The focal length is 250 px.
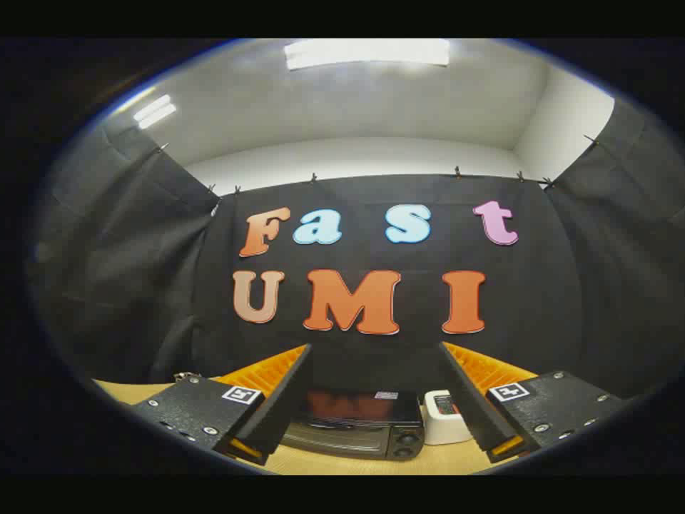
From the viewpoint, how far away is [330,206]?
2.885ft

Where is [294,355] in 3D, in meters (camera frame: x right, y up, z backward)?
(-0.027, -0.053, -0.121)

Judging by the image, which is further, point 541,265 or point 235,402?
point 541,265

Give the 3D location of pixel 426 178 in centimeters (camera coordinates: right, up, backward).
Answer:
(31.1, 32.2, -82.3)

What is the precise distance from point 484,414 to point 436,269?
70.7 centimetres

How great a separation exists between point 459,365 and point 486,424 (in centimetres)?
4.2

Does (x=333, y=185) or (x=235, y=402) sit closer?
(x=235, y=402)

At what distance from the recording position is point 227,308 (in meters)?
0.888

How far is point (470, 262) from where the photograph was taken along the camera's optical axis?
70.0cm

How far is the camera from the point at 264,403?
77 millimetres

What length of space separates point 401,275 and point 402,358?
259mm

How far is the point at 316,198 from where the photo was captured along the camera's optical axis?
2.974 ft

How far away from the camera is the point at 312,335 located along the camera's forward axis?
2.526 ft

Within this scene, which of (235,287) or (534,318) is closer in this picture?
(534,318)

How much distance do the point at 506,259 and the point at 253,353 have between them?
0.995m

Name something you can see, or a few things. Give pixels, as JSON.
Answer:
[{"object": "oven", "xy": [359, 427]}, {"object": "desk", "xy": [128, 391]}, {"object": "small white container", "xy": [444, 420]}]

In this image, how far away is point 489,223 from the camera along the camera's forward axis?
27.99 inches

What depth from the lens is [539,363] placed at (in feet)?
1.705
